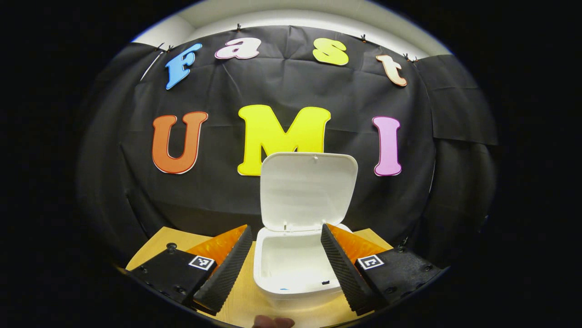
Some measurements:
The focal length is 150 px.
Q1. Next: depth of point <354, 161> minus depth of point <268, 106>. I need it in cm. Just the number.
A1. -24.4

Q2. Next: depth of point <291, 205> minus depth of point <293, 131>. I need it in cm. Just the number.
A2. -25.3

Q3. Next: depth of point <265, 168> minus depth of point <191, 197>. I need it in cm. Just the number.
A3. -22.8

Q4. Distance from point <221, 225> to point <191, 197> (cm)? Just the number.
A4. 17.8

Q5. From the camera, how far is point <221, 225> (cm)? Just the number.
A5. 49.8

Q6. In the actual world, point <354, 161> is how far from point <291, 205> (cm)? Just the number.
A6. 15.2

